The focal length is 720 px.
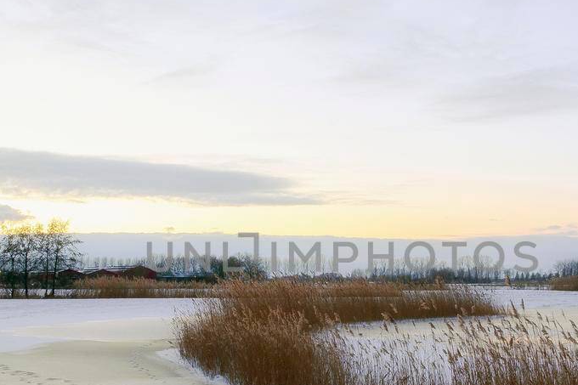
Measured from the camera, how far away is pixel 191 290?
41506 millimetres

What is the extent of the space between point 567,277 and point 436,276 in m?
40.0

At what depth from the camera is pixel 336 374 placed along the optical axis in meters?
9.23

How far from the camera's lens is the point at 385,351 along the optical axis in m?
10.2

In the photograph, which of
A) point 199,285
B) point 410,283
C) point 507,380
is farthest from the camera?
point 199,285

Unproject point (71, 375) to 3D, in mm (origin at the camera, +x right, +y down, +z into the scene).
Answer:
(-3519, 3000, 11722)

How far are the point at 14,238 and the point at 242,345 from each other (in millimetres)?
33835

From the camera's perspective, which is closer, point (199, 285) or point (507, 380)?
point (507, 380)

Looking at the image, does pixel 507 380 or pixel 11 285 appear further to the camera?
pixel 11 285

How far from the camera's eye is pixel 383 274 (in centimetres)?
3201

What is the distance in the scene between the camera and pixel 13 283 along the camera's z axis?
137 feet

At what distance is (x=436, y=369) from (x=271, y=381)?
2.55 metres

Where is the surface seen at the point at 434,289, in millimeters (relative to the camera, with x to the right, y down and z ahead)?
(4658, 3110, 22354)

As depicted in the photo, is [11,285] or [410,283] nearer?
[410,283]

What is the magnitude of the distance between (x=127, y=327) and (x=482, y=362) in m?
15.8

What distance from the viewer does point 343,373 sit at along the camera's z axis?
9.14 meters

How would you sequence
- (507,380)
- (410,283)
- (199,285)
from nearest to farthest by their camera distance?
(507,380) → (410,283) → (199,285)

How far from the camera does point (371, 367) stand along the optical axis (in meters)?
9.20

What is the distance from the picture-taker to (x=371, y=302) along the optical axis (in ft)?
68.0

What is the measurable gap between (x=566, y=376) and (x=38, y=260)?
39.9 m

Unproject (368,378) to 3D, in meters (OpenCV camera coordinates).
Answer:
(0.99, 2.32, 8.68)

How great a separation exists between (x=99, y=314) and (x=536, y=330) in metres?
21.5

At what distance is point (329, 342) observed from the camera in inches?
417
